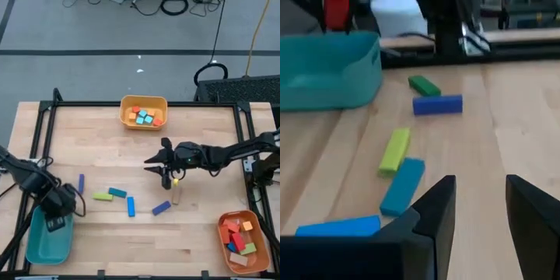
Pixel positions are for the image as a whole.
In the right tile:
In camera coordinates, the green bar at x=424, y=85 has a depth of 437 mm.
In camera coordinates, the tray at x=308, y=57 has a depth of 529 mm.
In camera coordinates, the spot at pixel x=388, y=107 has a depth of 427 mm.
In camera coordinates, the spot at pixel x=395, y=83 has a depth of 486 mm.
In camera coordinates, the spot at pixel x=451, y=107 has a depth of 384 mm.
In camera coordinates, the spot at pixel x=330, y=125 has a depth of 407 mm.
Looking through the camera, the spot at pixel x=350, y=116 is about 421 mm away.
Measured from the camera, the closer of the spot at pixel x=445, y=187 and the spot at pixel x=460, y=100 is the spot at pixel x=445, y=187.
